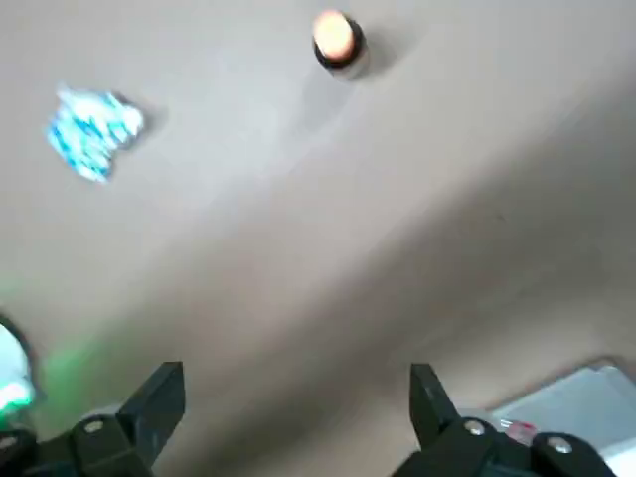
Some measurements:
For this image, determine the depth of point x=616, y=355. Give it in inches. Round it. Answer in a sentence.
Point x=616, y=355 lies at roughly 17 in from the camera.
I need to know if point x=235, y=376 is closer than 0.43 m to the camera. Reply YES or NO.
NO
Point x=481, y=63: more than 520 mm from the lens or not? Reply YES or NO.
NO
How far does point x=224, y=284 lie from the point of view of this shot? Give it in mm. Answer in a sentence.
Seen from the camera, point x=224, y=284 lies at a depth of 497 mm.
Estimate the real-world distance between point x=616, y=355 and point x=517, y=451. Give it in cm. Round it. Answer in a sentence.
The distance of point x=616, y=355 from point x=517, y=451 is about 45 cm.
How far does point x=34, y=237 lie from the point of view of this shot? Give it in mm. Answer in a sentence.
The estimated depth of point x=34, y=237 from the camera is 527 mm.
